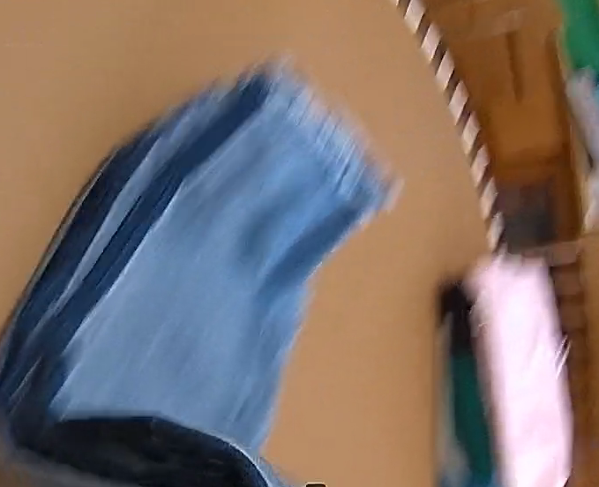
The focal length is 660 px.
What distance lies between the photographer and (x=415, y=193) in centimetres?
72.7

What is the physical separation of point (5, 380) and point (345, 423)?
332 mm

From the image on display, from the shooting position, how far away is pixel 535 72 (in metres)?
1.21

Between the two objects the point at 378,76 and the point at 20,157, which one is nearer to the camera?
the point at 20,157

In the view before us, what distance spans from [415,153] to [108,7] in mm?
423

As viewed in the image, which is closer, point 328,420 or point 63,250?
point 63,250

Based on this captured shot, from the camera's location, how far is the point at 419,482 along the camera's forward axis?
66.4 cm

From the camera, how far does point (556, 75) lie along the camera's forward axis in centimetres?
118.8

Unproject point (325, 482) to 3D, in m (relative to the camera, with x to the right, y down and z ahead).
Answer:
(0.023, 0.199, 0.530)

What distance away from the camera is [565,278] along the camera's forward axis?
3.698 ft

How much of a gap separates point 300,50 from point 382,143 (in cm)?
14.6

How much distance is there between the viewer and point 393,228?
67.4cm

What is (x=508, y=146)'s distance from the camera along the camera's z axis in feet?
4.10

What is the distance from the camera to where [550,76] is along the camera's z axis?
119.5cm

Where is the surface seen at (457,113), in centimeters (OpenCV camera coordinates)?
(21.0, -17.8, 86.2)

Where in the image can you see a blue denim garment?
[213, 269]

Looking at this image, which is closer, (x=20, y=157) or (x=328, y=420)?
(x=20, y=157)

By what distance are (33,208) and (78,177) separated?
0.04 metres
